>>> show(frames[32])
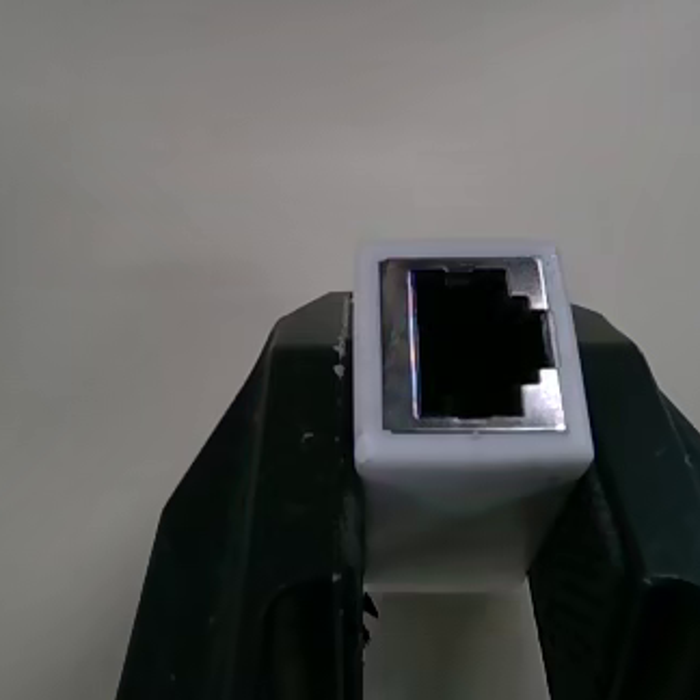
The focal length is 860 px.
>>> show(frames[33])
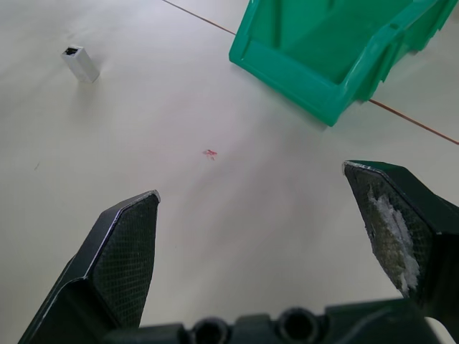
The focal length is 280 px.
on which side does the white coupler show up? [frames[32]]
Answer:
Right.
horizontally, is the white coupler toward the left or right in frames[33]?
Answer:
Left.
